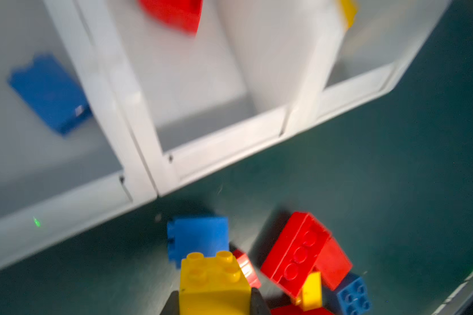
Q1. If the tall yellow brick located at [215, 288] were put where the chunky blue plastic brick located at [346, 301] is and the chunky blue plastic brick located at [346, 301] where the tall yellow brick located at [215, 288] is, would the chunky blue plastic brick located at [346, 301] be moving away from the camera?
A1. No.

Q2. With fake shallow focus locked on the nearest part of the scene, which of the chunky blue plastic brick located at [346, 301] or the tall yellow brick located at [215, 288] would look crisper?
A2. The tall yellow brick.

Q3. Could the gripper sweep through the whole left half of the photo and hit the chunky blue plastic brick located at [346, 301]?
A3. No.

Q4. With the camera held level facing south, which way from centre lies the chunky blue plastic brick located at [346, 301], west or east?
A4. West.

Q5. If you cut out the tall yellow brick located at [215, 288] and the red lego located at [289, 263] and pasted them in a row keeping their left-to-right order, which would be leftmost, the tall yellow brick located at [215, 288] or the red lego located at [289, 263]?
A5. The tall yellow brick.

